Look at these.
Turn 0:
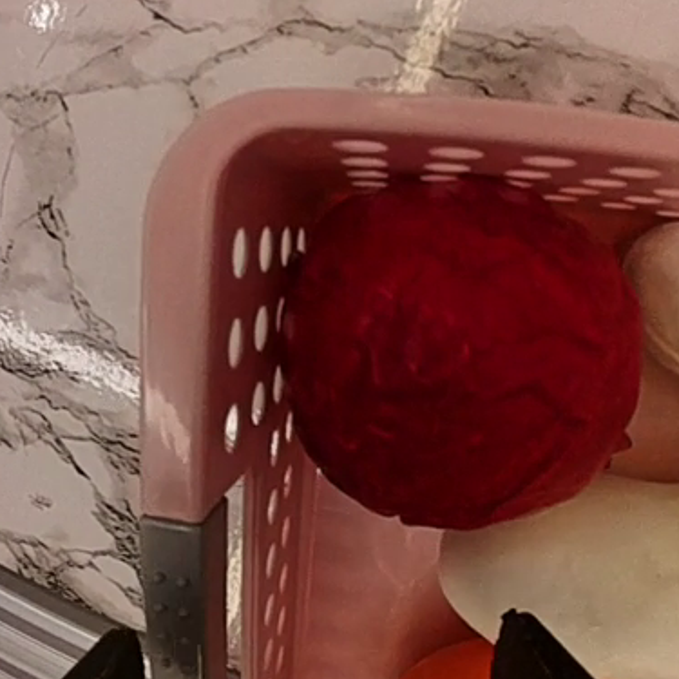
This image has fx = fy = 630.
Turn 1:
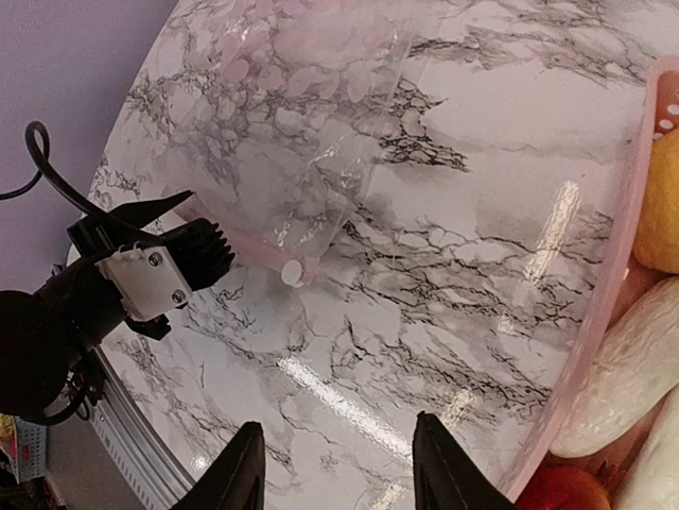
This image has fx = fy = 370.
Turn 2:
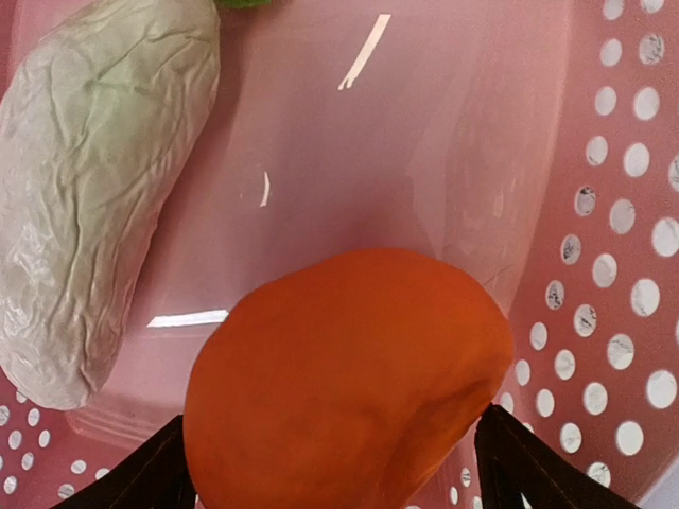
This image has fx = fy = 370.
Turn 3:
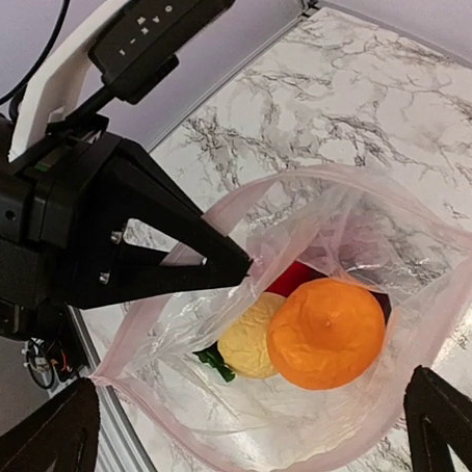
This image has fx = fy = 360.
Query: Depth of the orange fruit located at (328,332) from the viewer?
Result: Approximately 21.8 cm.
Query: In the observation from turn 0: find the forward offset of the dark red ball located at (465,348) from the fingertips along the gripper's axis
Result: Approximately 2.1 cm.
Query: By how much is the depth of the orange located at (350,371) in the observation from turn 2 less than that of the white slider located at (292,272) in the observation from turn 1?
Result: 22.1 cm.
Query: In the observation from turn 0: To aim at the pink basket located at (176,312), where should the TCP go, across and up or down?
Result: 2.0 cm to the left, then 5.2 cm up.
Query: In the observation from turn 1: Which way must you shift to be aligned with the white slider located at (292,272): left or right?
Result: Left.
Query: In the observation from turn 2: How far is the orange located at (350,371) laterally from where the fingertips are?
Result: 0.3 cm to the right.
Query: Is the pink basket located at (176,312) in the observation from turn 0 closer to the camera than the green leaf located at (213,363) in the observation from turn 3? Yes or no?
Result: Yes.
